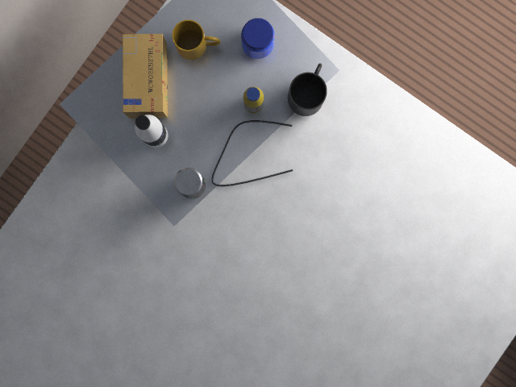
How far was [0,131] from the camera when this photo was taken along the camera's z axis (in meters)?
2.44

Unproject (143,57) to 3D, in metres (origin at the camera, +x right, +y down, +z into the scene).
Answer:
(-0.266, -0.315, 1.874)

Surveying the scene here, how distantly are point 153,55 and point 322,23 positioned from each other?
3.321 ft

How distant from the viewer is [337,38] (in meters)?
2.73

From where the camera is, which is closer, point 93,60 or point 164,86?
point 164,86

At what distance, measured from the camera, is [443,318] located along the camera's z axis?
76.28 inches

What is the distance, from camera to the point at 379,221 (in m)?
1.95

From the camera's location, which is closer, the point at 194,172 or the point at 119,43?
the point at 194,172

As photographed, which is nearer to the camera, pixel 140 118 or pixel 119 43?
pixel 140 118

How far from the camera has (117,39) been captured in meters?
2.73

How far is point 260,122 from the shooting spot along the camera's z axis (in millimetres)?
1961

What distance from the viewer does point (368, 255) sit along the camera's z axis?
6.381 ft

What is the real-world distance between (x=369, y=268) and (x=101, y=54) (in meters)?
1.30

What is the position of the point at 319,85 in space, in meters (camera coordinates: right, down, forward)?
(0.148, -0.258, 1.935)

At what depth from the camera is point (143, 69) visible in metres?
1.87

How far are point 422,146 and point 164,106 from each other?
628 millimetres

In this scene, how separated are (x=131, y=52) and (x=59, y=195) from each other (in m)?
0.39
